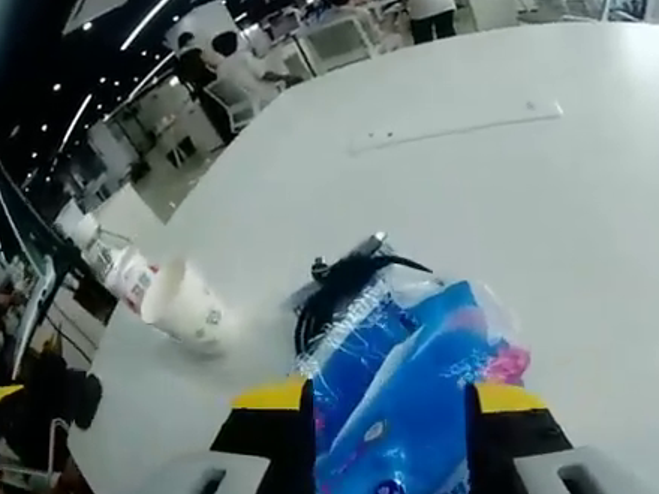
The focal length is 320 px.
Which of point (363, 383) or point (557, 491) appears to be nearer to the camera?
point (557, 491)

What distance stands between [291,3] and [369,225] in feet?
11.227

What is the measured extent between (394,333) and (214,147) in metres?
4.605

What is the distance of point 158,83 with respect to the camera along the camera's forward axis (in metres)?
4.534

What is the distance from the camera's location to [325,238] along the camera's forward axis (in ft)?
1.084

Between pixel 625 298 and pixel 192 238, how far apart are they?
567mm

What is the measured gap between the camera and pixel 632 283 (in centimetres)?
13.8

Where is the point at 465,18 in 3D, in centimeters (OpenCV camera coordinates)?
(112.9, -212.9, 215.8)

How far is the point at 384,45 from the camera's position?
1981 mm

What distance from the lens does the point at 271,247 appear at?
36.9 centimetres

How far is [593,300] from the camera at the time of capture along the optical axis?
0.151 metres

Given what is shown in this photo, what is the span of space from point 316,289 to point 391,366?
0.425 feet

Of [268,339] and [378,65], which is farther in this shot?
[378,65]

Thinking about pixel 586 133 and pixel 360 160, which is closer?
pixel 586 133

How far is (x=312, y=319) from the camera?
0.785 feet

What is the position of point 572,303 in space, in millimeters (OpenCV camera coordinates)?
(156, 38, 159)

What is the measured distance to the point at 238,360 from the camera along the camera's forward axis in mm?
274

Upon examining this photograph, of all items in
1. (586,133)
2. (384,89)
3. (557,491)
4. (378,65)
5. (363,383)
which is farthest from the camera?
(378,65)

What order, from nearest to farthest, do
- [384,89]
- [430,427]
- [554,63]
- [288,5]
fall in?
[430,427] < [554,63] < [384,89] < [288,5]

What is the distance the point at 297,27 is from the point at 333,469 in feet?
11.901

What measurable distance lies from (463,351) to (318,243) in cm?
21.6

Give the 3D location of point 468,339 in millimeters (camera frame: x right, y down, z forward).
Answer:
(64, 45, 136)

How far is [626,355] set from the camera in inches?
4.59
